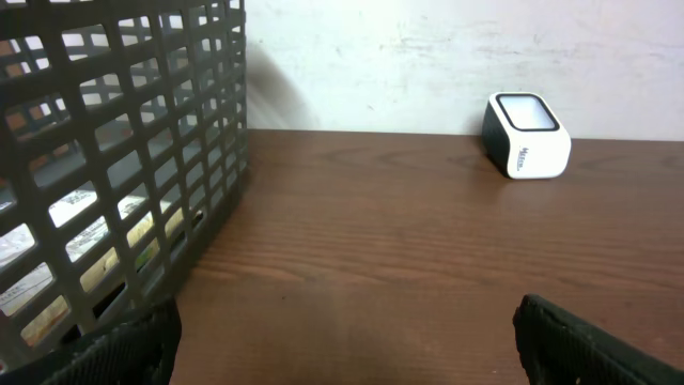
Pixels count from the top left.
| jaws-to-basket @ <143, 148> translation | Left 0.125 metres, up 0.003 metres, forward 0.134 metres |
